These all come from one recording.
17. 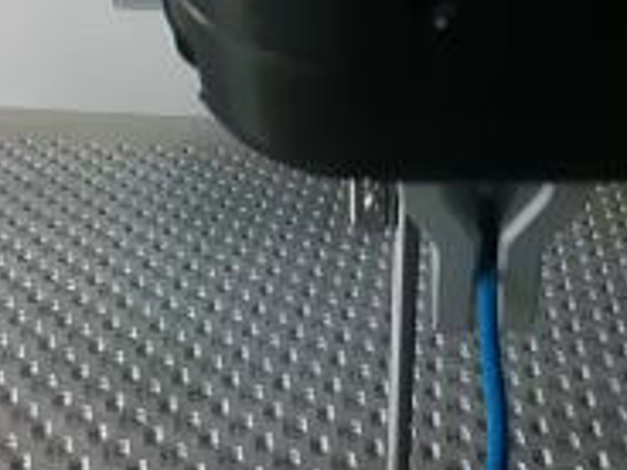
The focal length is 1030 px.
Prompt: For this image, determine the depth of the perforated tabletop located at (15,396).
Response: ~40.5 centimeters

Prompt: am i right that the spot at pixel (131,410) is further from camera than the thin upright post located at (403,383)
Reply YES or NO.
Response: YES

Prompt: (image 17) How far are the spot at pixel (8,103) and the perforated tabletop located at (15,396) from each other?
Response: ~86.7 centimeters

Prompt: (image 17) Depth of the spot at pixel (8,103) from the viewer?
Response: ~121.5 centimeters

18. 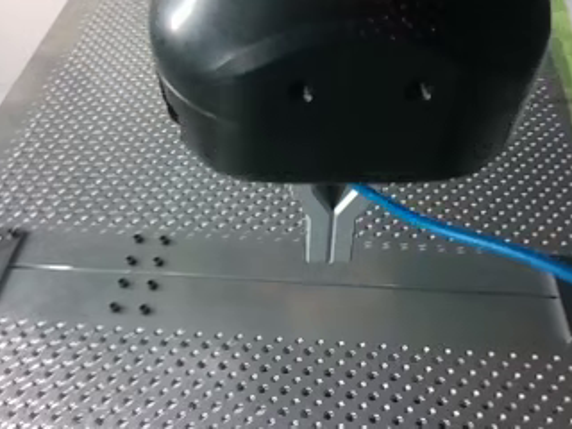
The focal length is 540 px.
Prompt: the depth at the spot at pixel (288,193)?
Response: ~65.2 centimeters

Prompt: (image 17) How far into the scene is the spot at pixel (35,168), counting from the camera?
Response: ~62.6 centimeters

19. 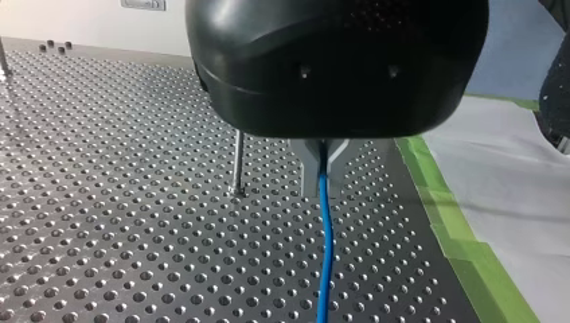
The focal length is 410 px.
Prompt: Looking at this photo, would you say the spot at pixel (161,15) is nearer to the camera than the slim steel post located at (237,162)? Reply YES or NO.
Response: NO

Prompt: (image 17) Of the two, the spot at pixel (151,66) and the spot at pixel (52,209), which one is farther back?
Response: The spot at pixel (151,66)

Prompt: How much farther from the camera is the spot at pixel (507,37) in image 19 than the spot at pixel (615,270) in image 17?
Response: 46.5 centimeters

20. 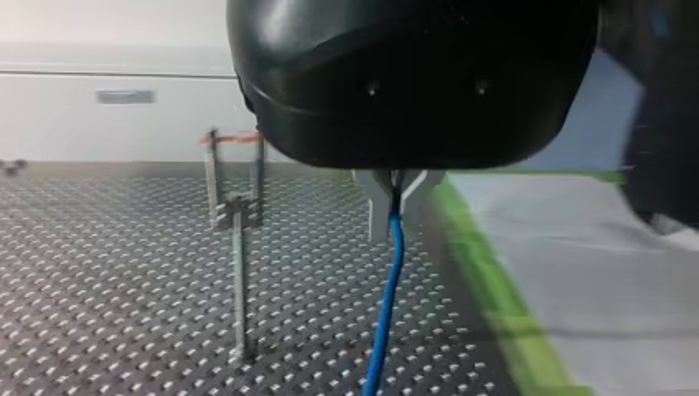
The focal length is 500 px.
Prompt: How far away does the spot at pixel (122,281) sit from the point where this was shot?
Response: ~43.9 centimeters

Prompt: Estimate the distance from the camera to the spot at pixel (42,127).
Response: ~108.4 centimeters

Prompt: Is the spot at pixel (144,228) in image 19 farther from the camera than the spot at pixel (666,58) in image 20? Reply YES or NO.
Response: NO

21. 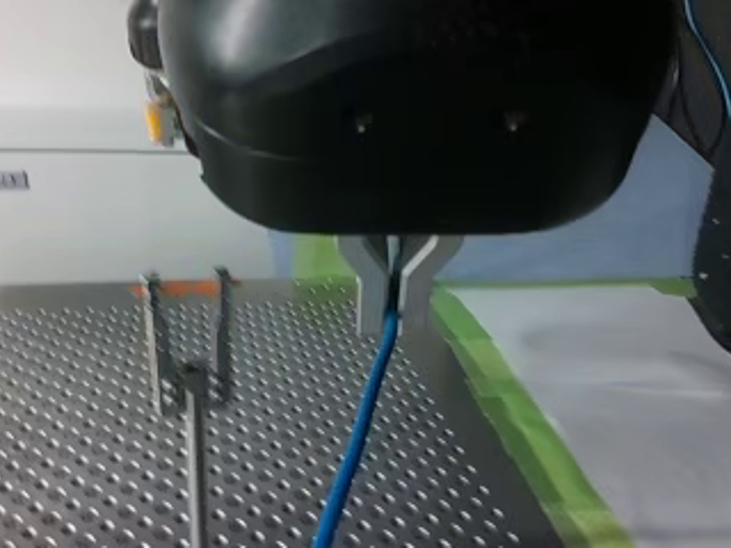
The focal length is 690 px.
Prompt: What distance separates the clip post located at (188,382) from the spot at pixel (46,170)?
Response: ~89.5 centimeters

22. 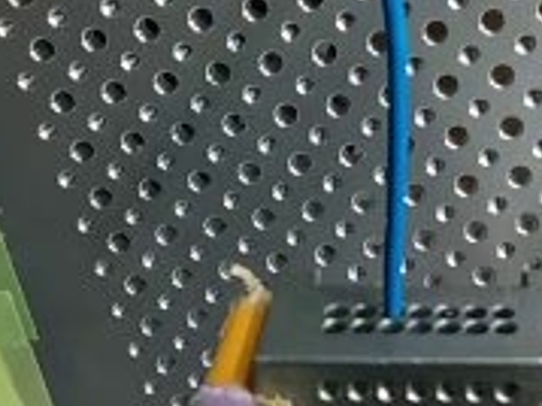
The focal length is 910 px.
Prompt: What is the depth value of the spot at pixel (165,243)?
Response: ~37.2 centimeters

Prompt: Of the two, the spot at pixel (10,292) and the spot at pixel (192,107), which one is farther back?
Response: The spot at pixel (10,292)

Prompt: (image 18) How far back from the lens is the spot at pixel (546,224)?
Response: ~61.2 centimeters

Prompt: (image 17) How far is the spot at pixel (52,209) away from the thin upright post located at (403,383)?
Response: ~31.0 centimeters

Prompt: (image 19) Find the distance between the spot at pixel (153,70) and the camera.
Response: ~65.9 centimeters

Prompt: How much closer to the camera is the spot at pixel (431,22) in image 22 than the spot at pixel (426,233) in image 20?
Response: 24.1 centimeters

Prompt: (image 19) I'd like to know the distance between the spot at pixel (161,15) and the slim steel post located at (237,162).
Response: ~89.5 centimeters

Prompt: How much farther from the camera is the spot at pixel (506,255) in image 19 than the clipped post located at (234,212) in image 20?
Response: 7.4 centimeters

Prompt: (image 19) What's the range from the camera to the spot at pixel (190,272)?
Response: ~31.7 centimeters

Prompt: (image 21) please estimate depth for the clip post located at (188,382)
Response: ~29.2 centimeters

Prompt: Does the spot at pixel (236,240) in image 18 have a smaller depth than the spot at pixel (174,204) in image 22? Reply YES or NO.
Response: NO

